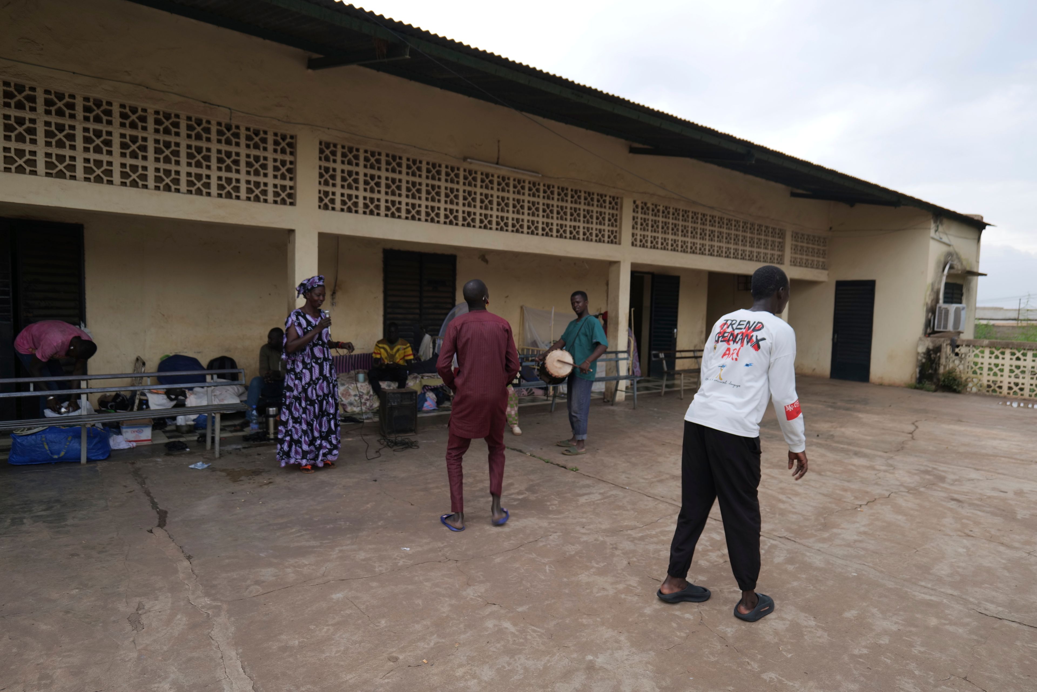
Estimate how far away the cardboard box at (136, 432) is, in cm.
617.6
